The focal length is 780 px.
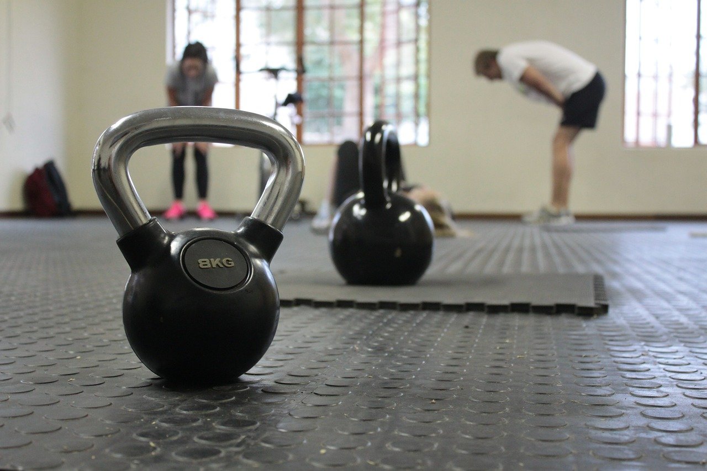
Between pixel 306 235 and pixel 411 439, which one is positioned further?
pixel 306 235

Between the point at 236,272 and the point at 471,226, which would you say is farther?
the point at 471,226

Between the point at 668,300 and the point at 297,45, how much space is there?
22.6ft

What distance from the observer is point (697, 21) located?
25.7ft

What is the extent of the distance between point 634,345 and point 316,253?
2155mm

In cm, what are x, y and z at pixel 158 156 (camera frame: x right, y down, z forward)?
(-212, -86, 841)

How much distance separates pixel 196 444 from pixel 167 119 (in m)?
0.40

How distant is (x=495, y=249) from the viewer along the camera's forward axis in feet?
12.0

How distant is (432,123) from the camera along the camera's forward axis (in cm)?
812

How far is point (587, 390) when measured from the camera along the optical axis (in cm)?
94

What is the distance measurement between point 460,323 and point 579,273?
39.6 inches

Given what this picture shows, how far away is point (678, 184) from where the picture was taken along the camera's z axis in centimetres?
795

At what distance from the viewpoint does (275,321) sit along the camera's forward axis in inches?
38.0

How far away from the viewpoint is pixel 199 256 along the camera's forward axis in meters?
0.91

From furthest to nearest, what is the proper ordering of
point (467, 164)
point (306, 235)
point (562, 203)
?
point (467, 164), point (562, 203), point (306, 235)

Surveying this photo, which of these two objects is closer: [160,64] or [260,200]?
[260,200]

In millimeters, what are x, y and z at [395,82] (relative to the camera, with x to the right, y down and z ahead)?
(446, -1616, 8188)

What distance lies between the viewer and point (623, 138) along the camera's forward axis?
7.97 m

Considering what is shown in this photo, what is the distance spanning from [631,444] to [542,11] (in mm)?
7843

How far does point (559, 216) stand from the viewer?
6.42m

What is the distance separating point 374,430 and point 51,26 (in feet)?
26.7

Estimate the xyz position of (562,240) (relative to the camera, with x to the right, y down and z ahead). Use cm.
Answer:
(119, 3, 440)

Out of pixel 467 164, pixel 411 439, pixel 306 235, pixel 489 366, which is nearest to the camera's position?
pixel 411 439
